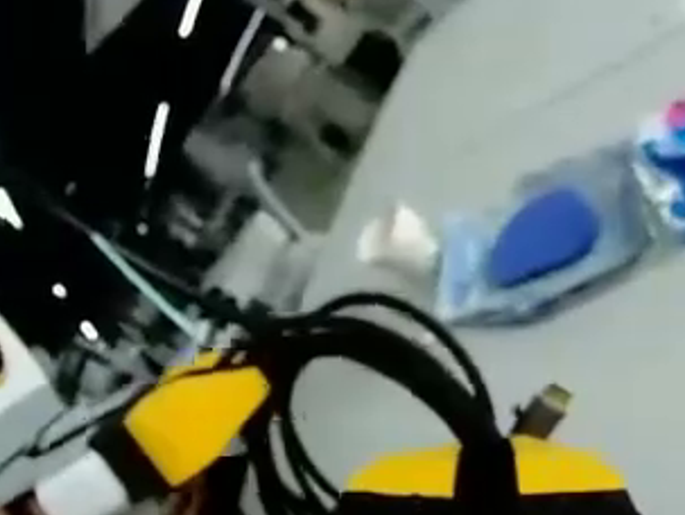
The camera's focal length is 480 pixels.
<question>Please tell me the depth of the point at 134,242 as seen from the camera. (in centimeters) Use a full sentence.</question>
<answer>The point at 134,242 has a depth from the camera of 475.5 cm.</answer>
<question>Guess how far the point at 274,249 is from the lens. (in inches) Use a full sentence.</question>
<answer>The camera sees the point at 274,249 at a depth of 86.3 in.</answer>
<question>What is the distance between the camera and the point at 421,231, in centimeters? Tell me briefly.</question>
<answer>The point at 421,231 sits 42.6 cm from the camera.</answer>
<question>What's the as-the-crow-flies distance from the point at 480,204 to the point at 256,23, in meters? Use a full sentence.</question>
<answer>A straight line from the point at 480,204 to the point at 256,23 would be 4.217 m long.</answer>
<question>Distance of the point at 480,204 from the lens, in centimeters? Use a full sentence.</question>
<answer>The camera is separated from the point at 480,204 by 46.1 cm.</answer>
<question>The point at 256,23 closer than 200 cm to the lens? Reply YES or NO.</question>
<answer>NO</answer>
